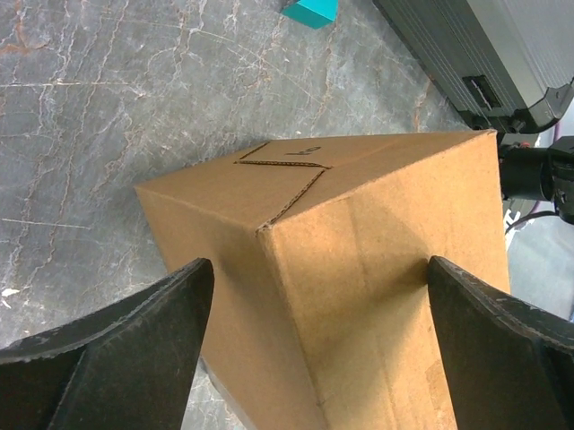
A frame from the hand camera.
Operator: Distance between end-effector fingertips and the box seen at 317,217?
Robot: roughly 4 centimetres
